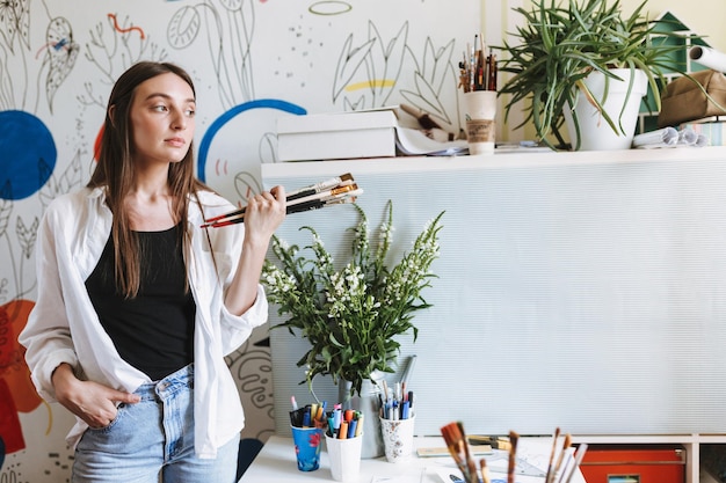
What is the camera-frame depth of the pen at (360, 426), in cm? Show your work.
Edge pixels: (361, 413), (357, 436)
True size across the view ≈ 4.9 cm
Size in the image = √((361 - 357)² + (436 - 413)²) = 23 px
Focal length ≈ 670 px
Depth = focal length · true size / size in the image = 670 · 4.9 / 23 = 142.7 cm
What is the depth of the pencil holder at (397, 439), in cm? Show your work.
Edge pixels: (397, 420), (397, 463)
True size across the view ≈ 9.2 cm
Size in the image = 463 - 420 = 43 px
Depth = focal length · true size / size in the image = 670 · 9.2 / 43 = 143.3 cm
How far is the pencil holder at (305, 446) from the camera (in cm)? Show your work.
Edge pixels: (306, 427), (306, 472)
True size across the view ≈ 9.4 cm
Size in the image = 472 - 427 = 45 px
Depth = focal length · true size / size in the image = 670 · 9.4 / 45 = 140.0 cm
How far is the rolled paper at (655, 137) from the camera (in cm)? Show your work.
Edge pixels: (633, 139), (679, 136)
True size across the view ≈ 9.7 cm
Size in the image = √((679 - 633)² + (139 - 136)²) = 46 px
Depth = focal length · true size / size in the image = 670 · 9.7 / 46 = 141.3 cm
